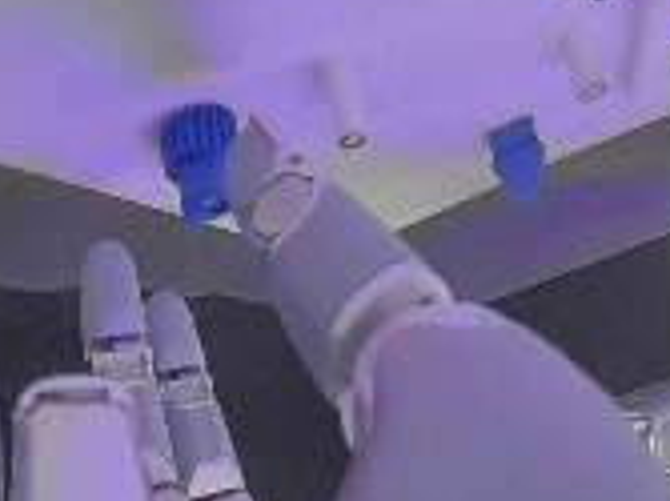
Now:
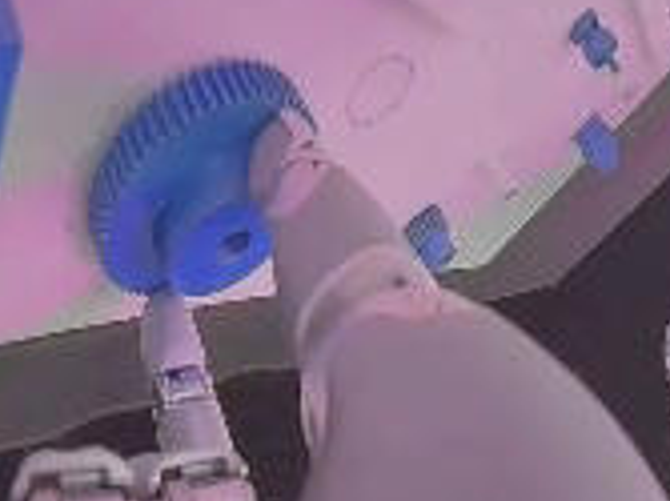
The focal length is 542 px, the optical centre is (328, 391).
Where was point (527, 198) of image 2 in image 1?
[401, 192]
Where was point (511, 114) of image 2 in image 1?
[399, 7]
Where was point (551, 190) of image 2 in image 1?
[437, 201]
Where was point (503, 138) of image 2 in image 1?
[377, 50]
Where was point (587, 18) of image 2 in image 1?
out of view
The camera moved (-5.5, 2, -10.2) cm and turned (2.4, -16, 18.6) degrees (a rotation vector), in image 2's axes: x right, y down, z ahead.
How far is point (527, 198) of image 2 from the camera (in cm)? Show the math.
Match in image 1: (401, 192)
Lens distortion: too large to triangulate
Depth ≈ 32.9 cm
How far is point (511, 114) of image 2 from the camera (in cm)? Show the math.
Match in image 1: (399, 7)
Lens distortion: too large to triangulate
Depth ≈ 21.9 cm
